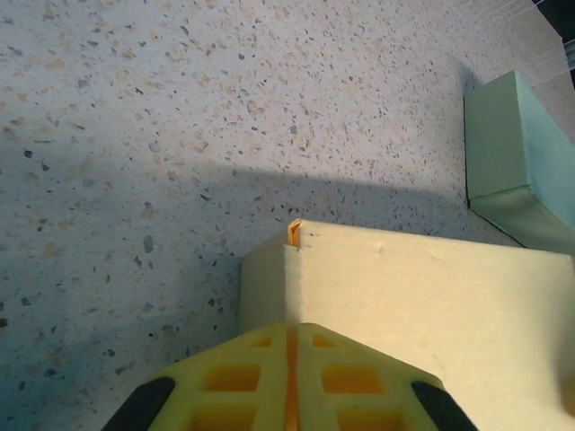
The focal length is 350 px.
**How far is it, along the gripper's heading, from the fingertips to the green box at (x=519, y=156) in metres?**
0.166 meters

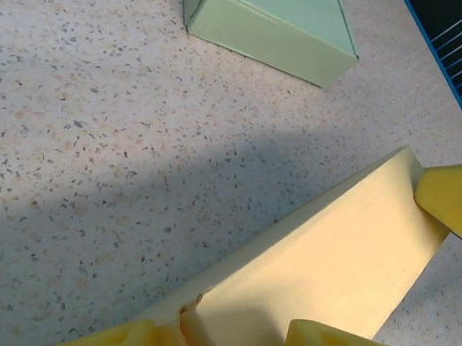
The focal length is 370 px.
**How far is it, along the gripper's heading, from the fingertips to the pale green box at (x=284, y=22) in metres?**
0.244 meters

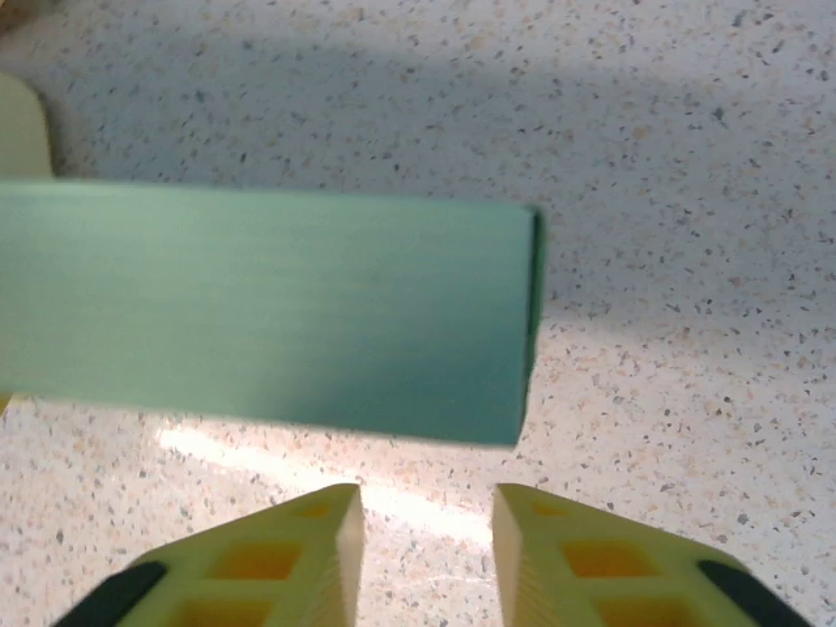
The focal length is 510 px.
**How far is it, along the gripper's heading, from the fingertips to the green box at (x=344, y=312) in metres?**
0.009 meters

